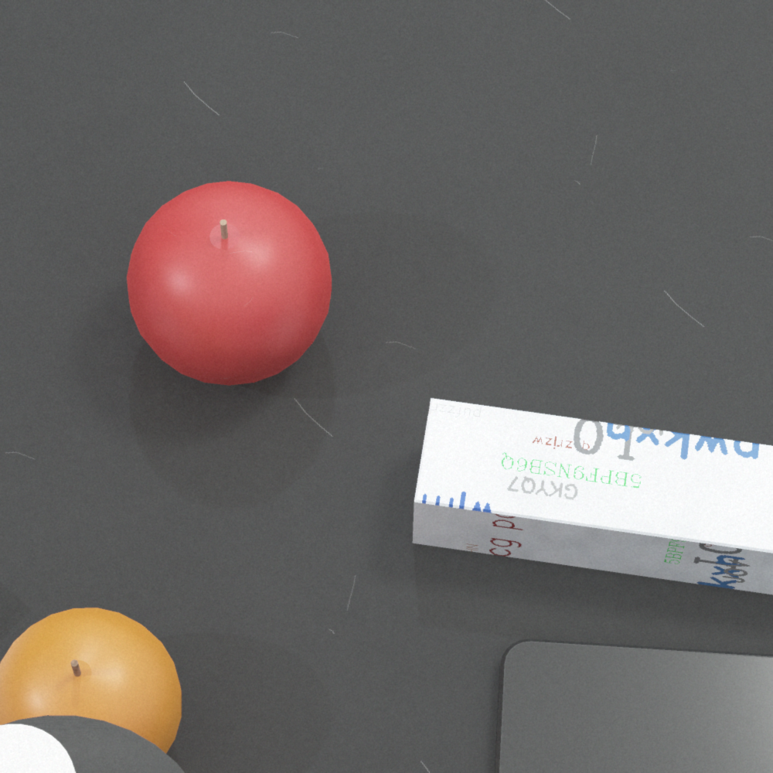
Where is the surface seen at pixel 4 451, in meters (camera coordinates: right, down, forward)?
(-0.146, 0.025, 0.945)

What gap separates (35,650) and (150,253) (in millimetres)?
157

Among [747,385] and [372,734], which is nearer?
[372,734]

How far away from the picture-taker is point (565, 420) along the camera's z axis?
2.977ft

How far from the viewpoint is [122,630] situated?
855 mm

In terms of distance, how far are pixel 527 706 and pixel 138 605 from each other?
149mm

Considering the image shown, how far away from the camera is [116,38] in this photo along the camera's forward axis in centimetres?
102.9

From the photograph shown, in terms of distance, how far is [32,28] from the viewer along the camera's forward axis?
1.031m

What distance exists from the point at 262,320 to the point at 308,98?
14.7 centimetres

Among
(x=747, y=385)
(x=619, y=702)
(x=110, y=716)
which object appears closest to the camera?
(x=110, y=716)

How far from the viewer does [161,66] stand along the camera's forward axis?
1.023m

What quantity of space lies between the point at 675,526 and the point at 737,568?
0.032 m

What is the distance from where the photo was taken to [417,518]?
90.6 cm

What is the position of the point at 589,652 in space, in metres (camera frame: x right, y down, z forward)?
(0.074, 0.097, 0.901)

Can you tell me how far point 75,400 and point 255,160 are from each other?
127 millimetres

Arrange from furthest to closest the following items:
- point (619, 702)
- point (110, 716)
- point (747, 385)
point (747, 385), point (619, 702), point (110, 716)

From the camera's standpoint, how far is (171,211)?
91.8 centimetres

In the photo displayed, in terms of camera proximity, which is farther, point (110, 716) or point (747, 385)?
point (747, 385)

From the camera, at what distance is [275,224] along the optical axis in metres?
0.912

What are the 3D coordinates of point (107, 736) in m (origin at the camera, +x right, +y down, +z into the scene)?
(-0.072, 0.090, 0.637)

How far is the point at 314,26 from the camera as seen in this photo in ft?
3.387

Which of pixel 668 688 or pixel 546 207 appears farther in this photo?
pixel 546 207

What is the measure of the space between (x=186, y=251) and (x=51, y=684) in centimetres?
16.9
